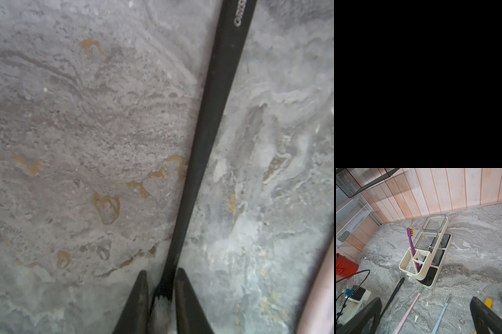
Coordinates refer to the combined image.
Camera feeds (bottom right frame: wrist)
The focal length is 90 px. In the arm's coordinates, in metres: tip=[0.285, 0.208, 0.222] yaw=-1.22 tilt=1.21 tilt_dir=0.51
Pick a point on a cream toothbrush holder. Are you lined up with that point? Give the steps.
Cream toothbrush holder: at (423, 267)
Going straight down, the gripper lands at: (459, 323)
Error right in the picture ≈ -0.054 m
Error up in the picture ≈ 0.107 m
Picture right, in the arm's axes = (cos(yaw), sin(yaw)) = (cos(-1.22), sin(-1.22)) = (0.344, -0.939)
Picture up, in the arm's axes = (-sin(yaw), cos(yaw)) = (0.939, 0.344)
Move = error right · picture right + error up · picture up = -0.054 · (0.344, -0.939) + 0.107 · (0.939, 0.344) = (0.082, 0.088) m
New position = tip + move = (0.285, 0.208) + (0.082, 0.088) = (0.367, 0.296) m
Length of the move = √(0.082² + 0.088²) = 0.120 m
Lined up (within 0.02 m)? 0.120 ≥ 0.02, so no
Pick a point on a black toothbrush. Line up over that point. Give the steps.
Black toothbrush: at (393, 294)
Going straight down, the gripper lands at: (459, 323)
Error right in the picture ≈ -0.231 m
Error up in the picture ≈ 0.092 m
Picture right, in the arm's axes = (cos(yaw), sin(yaw)) = (cos(-1.22), sin(-1.22)) = (0.344, -0.939)
Picture up, in the arm's axes = (-sin(yaw), cos(yaw)) = (0.939, 0.344)
Move = error right · picture right + error up · picture up = -0.231 · (0.344, -0.939) + 0.092 · (0.939, 0.344) = (0.007, 0.249) m
New position = tip + move = (0.285, 0.208) + (0.007, 0.249) = (0.292, 0.457) m
Length of the move = √(0.007² + 0.249²) = 0.249 m
Lined up to begin with (within 0.02 m)? 0.249 ≥ 0.02, so no
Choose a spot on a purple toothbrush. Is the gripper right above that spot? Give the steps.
Purple toothbrush: at (412, 245)
Going straight down, the gripper lands at: (459, 323)
Error right in the picture ≈ -0.083 m
Error up in the picture ≈ 0.173 m
Picture right, in the arm's axes = (cos(yaw), sin(yaw)) = (cos(-1.22), sin(-1.22)) = (0.344, -0.939)
Picture up, in the arm's axes = (-sin(yaw), cos(yaw)) = (0.939, 0.344)
Move = error right · picture right + error up · picture up = -0.083 · (0.344, -0.939) + 0.173 · (0.939, 0.344) = (0.134, 0.137) m
New position = tip + move = (0.285, 0.208) + (0.134, 0.137) = (0.419, 0.345) m
Length of the move = √(0.134² + 0.137²) = 0.192 m
Lined up (within 0.02 m)? 0.192 ≥ 0.02, so no
